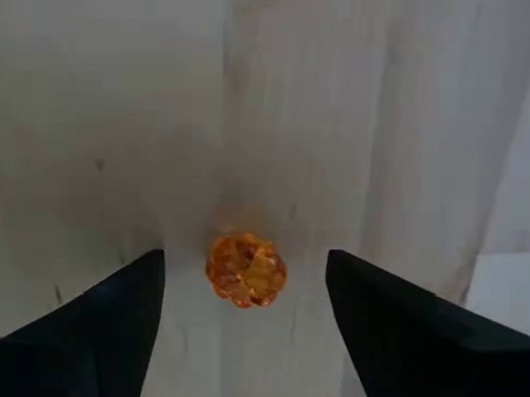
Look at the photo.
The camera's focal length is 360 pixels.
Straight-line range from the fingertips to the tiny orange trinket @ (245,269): 0.8 cm.
